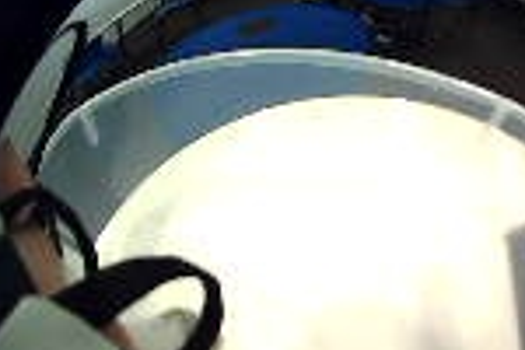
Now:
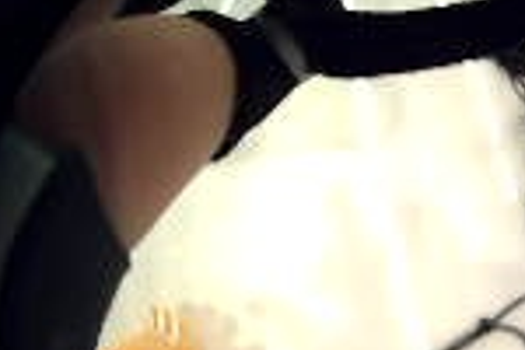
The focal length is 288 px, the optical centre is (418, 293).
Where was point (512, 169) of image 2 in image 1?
out of view
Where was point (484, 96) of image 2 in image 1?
out of view
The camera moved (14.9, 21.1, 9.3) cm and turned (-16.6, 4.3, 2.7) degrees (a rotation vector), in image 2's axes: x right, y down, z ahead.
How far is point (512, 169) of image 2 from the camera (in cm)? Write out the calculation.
Same point in image 1: out of view, so can't triangulate
Depth by eye ~ 29.0 cm
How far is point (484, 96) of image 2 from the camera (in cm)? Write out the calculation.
Same point in image 1: out of view, so can't triangulate
Depth by eye ~ 28.8 cm
